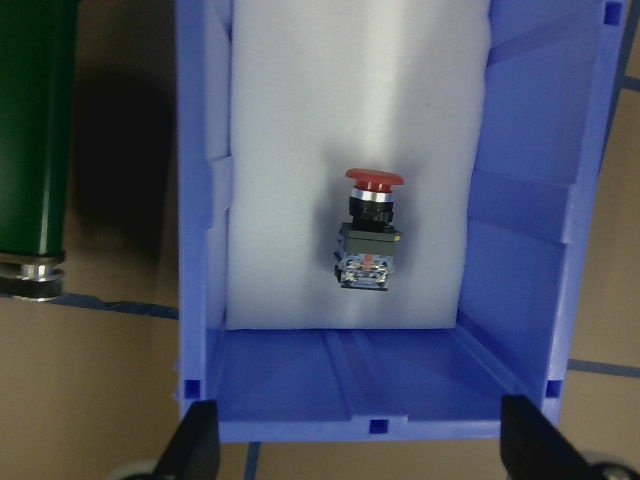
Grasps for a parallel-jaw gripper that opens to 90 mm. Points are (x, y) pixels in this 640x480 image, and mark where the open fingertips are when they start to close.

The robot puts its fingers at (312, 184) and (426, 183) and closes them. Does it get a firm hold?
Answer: Yes

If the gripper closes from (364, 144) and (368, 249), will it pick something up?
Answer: No

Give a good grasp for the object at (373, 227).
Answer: [[324, 223], [407, 232]]

